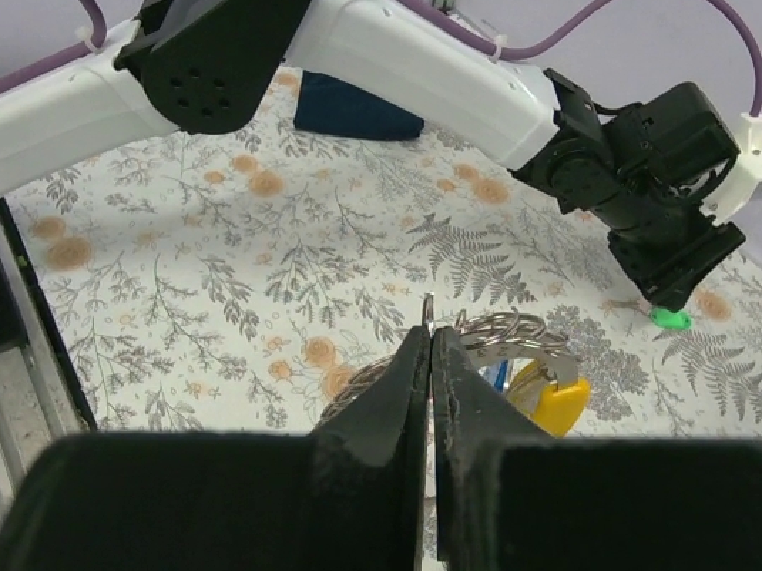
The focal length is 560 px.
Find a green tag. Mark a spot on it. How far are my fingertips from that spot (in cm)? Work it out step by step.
Where the fingertips would meet: pixel (434, 336), depth ≈ 14.9 cm
Green tag: pixel (664, 318), depth ≈ 60.3 cm
Forward = object depth - fingertip depth = 60.3 - 14.9 = 45.4 cm
Right of the fingertips ≈ 24.8 cm
Down from the fingertips ≈ 3.7 cm
Straight-line distance = sqrt(forward^2 + right^2 + down^2) = sqrt(45.4^2 + 24.8^2 + 3.7^2) = 51.9 cm
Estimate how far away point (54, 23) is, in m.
0.668
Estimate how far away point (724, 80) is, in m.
0.670
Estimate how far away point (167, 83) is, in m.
0.308
